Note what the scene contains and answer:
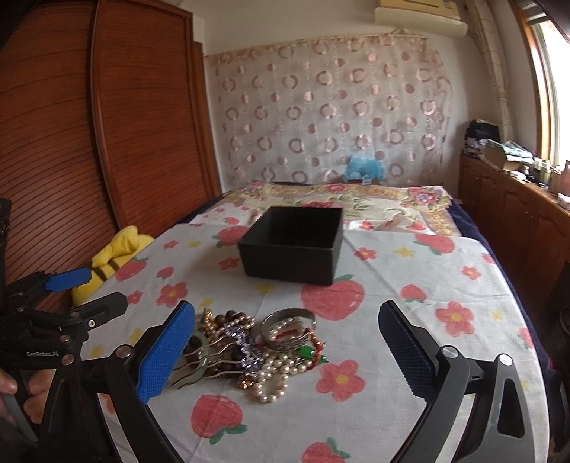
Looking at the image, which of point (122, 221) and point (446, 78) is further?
point (446, 78)

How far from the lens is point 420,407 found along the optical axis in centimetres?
12.4

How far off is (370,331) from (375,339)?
0.013m

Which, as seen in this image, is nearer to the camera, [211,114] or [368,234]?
[368,234]

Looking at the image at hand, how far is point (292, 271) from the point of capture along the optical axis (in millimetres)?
290

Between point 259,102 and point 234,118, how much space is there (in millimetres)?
303

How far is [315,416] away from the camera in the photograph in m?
0.141

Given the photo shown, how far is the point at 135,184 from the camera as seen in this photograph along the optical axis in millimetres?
874

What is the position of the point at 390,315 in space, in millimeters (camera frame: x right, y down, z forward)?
(46, 37, 89)

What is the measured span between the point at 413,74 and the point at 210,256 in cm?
216.1

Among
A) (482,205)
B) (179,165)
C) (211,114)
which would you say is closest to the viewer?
(179,165)

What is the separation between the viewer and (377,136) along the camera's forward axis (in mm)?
1839

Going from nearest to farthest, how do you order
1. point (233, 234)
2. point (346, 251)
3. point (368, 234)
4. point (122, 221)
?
point (346, 251) < point (368, 234) < point (233, 234) < point (122, 221)

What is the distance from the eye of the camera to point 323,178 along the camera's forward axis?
7.071 feet

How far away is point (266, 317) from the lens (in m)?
0.252

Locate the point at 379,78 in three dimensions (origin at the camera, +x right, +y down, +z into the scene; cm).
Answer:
(82.0, -134.9, 155.3)

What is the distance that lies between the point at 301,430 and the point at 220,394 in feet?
0.267

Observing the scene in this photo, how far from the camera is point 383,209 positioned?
1.132m

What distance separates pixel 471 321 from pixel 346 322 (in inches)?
6.14

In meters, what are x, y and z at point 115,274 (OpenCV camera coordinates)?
(-0.338, 0.082, 0.359)

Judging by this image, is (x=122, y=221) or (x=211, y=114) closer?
(x=122, y=221)

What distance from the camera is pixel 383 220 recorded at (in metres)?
1.012

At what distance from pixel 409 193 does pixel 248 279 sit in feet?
4.164
